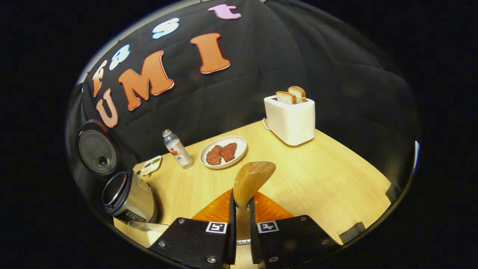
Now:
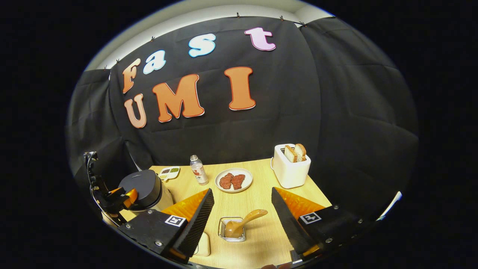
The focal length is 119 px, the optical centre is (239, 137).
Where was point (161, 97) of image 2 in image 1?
[127, 83]
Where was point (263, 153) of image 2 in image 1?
[253, 115]
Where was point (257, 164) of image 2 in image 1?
[249, 128]
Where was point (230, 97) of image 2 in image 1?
[200, 61]
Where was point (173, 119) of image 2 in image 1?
[142, 103]
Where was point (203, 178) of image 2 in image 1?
[184, 157]
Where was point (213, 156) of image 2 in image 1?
[194, 132]
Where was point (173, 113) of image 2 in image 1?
[142, 96]
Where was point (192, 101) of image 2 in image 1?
[159, 76]
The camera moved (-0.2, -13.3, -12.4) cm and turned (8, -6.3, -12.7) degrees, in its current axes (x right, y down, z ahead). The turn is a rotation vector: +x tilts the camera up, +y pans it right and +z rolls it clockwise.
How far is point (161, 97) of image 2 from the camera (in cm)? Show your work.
Match in image 1: (127, 83)
Lens distortion: too large to triangulate
Estimated depth ≈ 64.9 cm
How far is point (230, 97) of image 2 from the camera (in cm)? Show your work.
Match in image 1: (200, 61)
Lens distortion: too large to triangulate
Estimated depth ≈ 68.4 cm
